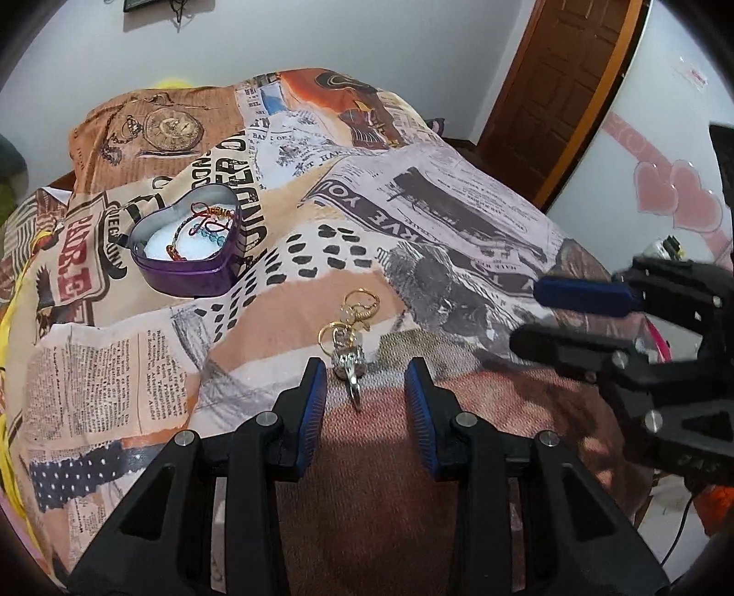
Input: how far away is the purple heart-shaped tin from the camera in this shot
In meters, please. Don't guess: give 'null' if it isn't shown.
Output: 0.162 m
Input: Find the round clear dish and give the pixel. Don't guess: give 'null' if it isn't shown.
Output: null
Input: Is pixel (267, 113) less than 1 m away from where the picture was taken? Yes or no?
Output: Yes
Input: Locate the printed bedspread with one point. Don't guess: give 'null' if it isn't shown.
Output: (459, 220)
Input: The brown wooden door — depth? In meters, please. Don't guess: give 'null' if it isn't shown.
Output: 1.088 m
